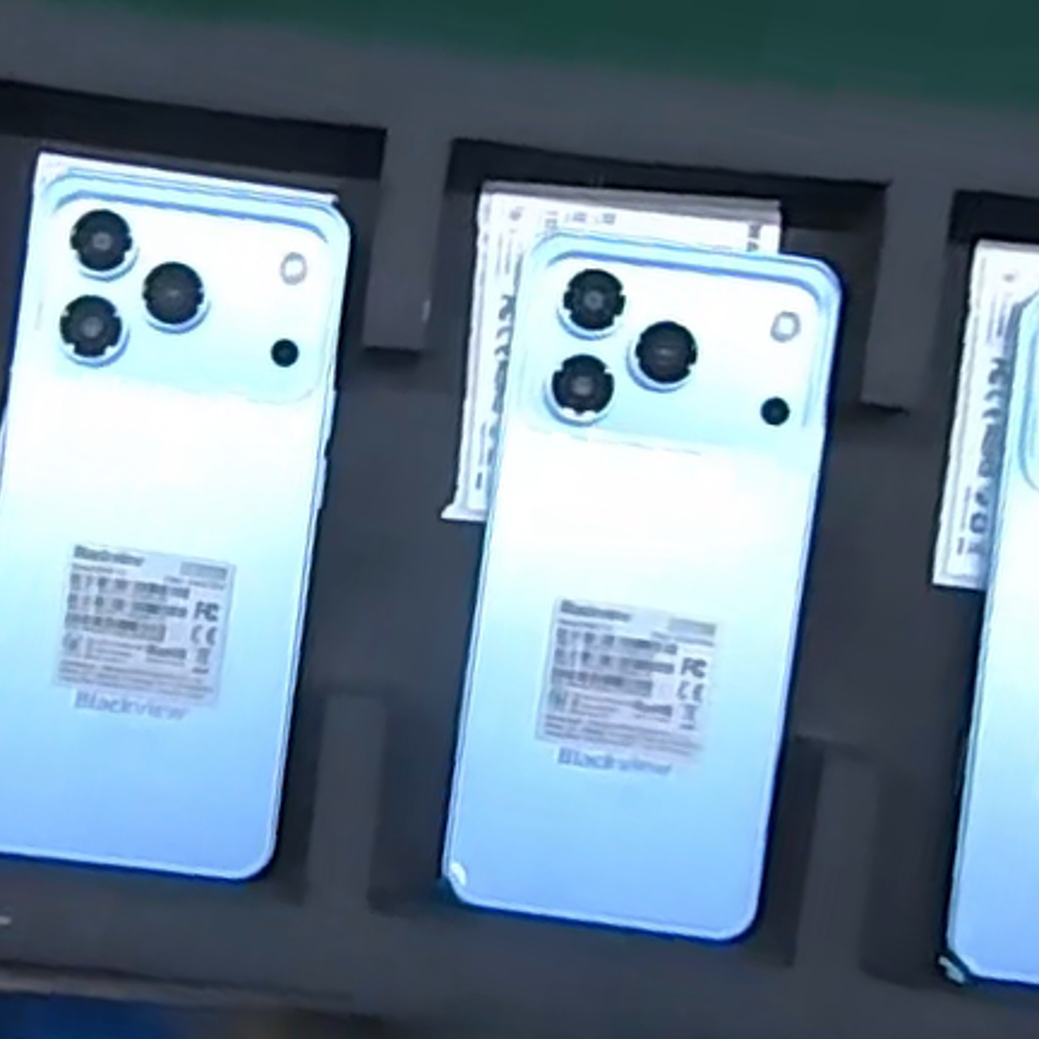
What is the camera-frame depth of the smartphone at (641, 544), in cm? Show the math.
Opposite edges: (685, 246), (596, 926)
True span across the line of sight ≈ 16.4 cm
Span in the image = √((685 - 596)² + (926 - 246)²) = 686 px
Focal length ≈ 1380 px
Distance = focal length · true span / span in the image = 1380 · 16.4 / 686 = 33.0 cm
